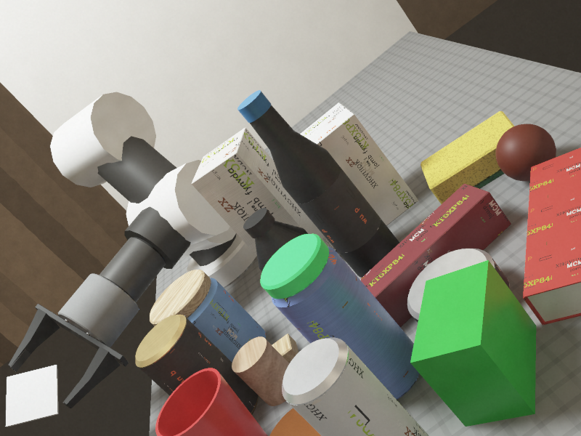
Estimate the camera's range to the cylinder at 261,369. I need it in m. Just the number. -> 0.645
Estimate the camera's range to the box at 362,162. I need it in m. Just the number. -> 0.761
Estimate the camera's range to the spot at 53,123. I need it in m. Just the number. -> 1.270
